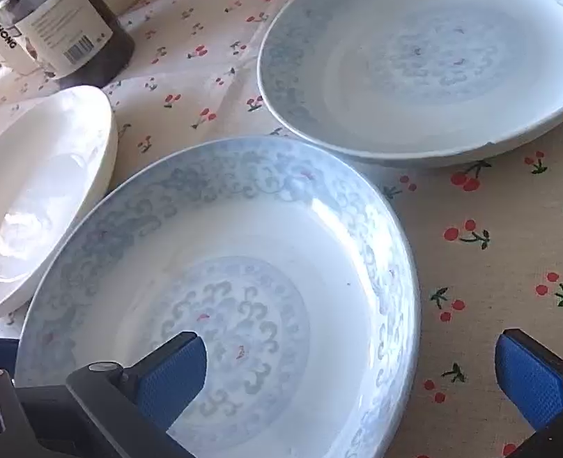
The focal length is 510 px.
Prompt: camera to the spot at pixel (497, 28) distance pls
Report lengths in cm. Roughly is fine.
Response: I'd say 23 cm.

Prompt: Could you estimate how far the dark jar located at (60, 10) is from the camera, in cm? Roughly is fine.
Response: About 33 cm.

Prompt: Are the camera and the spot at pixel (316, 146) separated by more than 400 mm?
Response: No.

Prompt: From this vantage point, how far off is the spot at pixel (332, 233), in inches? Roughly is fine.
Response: I'd estimate 8 in.

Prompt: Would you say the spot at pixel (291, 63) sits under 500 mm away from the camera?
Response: Yes.

